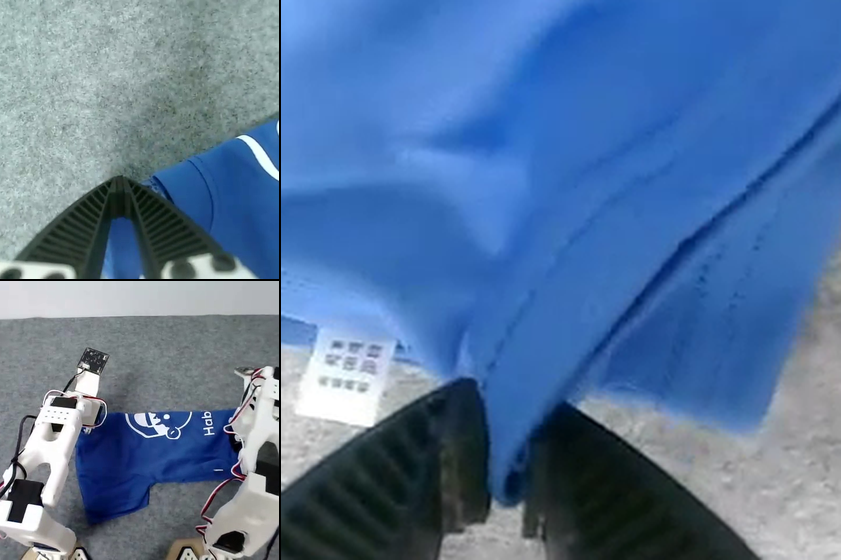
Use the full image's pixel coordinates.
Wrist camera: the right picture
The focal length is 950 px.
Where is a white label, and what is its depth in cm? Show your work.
Pixel: (354, 371)
Edges: (307, 369), (386, 388)
Apparent span = √((386 − 307)² + (388 − 369)²) = 81 px
Real span ≈ 1.6 cm
Distance from the camera = focal length × real span ÷ apparent span = 950 × 1.6 ÷ 81 = 18.8 cm
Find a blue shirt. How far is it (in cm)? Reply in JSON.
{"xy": [502, 69], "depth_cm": 14.1}
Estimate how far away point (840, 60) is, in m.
0.131
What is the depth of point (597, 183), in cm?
14.4
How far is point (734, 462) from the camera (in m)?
0.201
